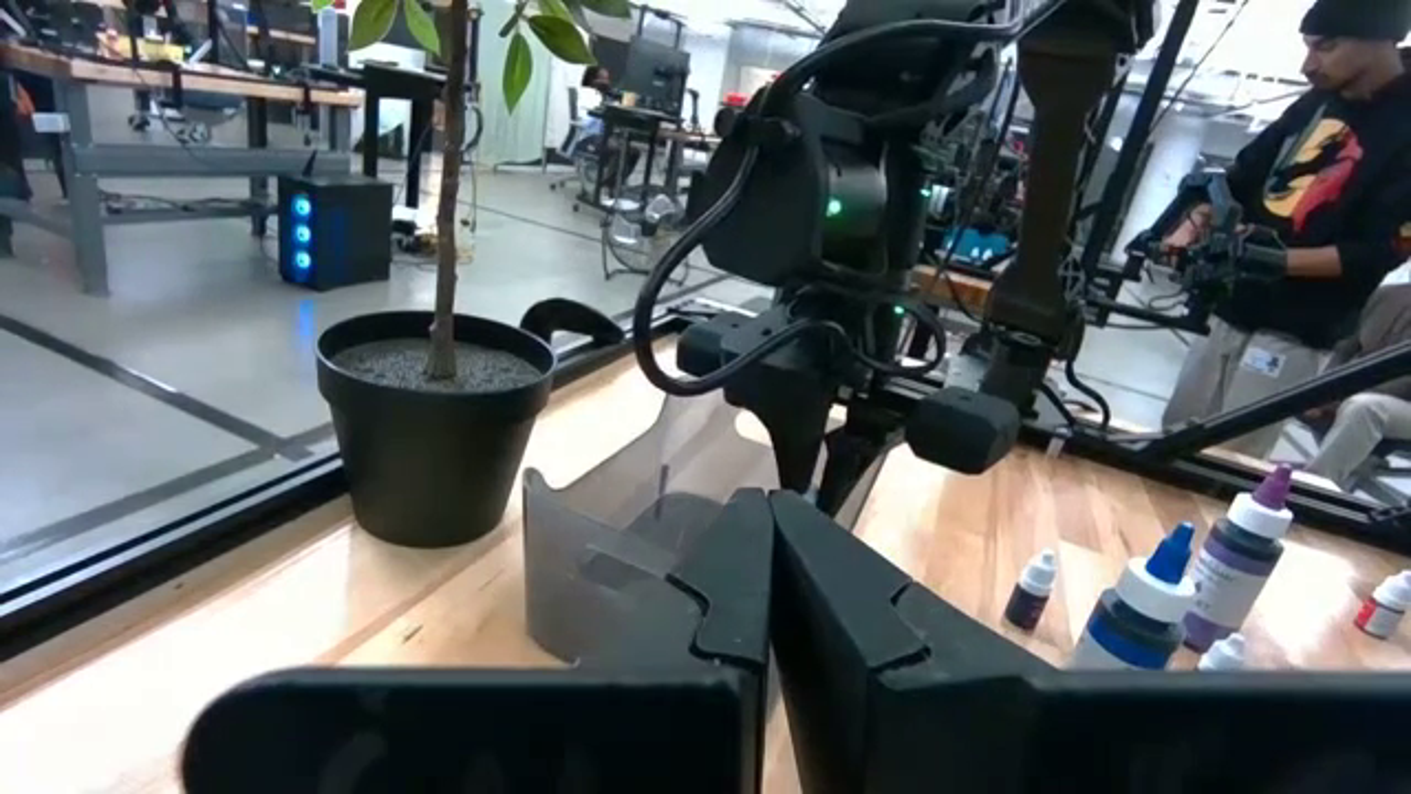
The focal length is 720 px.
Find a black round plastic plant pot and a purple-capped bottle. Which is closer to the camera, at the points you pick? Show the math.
Black round plastic plant pot: pixel (428, 442), depth ≈ 34.2 cm
Purple-capped bottle: pixel (1242, 550), depth ≈ 40.7 cm
Comparison: 34.2 < 40.7
Answer: black round plastic plant pot
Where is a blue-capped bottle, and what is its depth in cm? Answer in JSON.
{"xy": [1134, 631], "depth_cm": 30.5}
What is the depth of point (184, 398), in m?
2.004
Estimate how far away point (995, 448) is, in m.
0.346
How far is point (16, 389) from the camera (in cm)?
188.4
